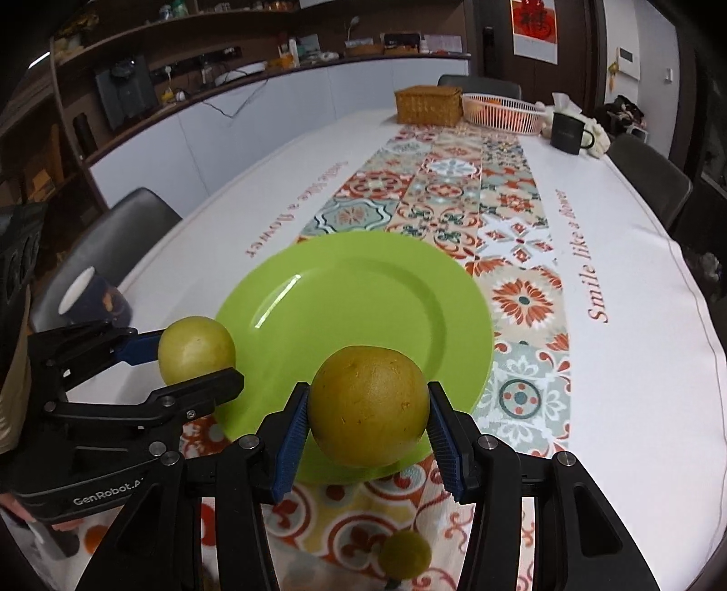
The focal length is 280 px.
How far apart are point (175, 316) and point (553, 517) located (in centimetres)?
34.3

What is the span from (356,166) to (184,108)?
0.855 metres

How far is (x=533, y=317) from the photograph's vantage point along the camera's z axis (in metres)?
0.205

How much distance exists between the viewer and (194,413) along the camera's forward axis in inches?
4.06

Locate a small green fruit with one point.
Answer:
(405, 554)

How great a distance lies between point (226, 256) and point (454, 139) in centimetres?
51.5

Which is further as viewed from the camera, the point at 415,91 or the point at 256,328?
the point at 415,91

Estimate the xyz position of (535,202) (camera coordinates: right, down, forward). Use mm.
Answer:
(235, -156, 320)

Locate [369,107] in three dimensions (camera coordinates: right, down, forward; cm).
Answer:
(1.1, -133.8, 146.9)

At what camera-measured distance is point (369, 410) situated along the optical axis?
92mm

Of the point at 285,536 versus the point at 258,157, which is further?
the point at 258,157

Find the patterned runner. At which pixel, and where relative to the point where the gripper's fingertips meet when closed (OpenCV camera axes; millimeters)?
[454, 191], offset (118, -204, 218)

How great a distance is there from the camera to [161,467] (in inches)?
2.27

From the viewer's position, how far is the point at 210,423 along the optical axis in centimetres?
17.9

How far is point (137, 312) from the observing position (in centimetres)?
27.9

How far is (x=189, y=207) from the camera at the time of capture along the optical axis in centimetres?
86.8

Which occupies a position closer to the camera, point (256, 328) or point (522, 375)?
point (522, 375)

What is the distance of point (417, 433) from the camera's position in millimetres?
100

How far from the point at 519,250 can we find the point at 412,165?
25.4cm
